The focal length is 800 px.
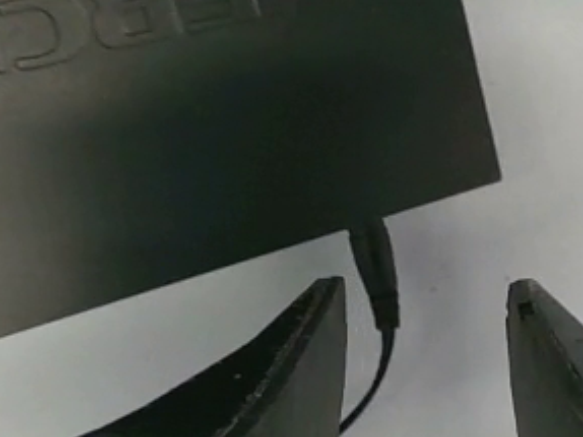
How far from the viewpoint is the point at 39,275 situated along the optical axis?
15.1 cm

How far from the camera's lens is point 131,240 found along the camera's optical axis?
0.504 feet

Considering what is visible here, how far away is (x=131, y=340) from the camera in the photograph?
7.06 inches

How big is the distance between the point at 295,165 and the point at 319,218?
1.2 cm

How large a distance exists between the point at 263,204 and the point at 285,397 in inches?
2.69

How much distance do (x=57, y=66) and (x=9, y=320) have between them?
0.046 m

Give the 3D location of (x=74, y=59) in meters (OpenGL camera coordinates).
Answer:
(-0.038, 0.028, -0.149)

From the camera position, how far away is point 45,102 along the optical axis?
0.149m

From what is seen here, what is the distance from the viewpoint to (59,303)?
15.2cm

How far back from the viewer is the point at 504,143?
19.4 cm

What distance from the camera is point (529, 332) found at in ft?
0.375

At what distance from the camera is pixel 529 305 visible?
122 millimetres

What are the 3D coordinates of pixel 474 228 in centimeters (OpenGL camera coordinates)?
(4.6, -0.3, -19.4)

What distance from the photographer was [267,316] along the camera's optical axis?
0.185m

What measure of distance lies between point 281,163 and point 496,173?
0.046 m

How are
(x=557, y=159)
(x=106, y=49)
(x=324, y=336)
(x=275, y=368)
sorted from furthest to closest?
(x=557, y=159), (x=106, y=49), (x=324, y=336), (x=275, y=368)

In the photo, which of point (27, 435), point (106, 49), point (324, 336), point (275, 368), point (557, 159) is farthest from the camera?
point (557, 159)

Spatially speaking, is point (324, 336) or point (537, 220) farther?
point (537, 220)

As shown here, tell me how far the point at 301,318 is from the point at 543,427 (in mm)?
40

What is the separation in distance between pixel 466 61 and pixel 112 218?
77mm

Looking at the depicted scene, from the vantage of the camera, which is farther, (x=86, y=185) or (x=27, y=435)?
(x=27, y=435)

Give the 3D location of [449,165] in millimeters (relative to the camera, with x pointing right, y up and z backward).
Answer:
(33, 11, -165)

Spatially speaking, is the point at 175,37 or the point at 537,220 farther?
the point at 537,220
